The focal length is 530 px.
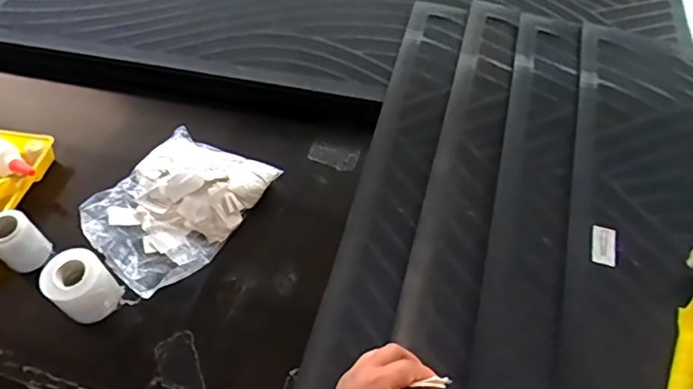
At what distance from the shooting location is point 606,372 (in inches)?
20.77

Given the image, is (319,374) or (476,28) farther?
(476,28)

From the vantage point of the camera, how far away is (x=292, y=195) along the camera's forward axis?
2.403 ft

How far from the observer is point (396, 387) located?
0.506 m

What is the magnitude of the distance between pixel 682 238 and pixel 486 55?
38.9cm

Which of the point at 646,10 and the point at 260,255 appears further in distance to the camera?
the point at 646,10

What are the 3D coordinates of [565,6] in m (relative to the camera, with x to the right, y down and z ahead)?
(0.404, -0.348, 0.974)

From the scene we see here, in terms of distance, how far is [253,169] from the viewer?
0.735 m

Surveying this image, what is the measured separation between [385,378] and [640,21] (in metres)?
0.734

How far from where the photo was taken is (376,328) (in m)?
0.608

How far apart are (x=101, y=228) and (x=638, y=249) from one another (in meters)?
0.658

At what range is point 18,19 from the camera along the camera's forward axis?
0.932 metres

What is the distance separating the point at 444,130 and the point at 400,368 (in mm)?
362

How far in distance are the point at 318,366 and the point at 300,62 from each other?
0.490 m

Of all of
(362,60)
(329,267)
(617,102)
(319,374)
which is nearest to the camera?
(319,374)

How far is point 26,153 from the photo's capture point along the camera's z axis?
0.746 metres

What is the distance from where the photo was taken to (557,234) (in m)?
0.658

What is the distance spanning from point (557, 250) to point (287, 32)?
56.1 centimetres

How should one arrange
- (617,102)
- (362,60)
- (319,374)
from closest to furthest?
(319,374) < (617,102) < (362,60)

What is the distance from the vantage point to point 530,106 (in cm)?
76.6

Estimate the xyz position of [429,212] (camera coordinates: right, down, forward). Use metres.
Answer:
(0.109, 0.023, 0.686)

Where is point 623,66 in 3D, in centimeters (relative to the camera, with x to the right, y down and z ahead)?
(43.0, -19.9, 81.7)

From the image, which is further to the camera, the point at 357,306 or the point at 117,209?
the point at 117,209
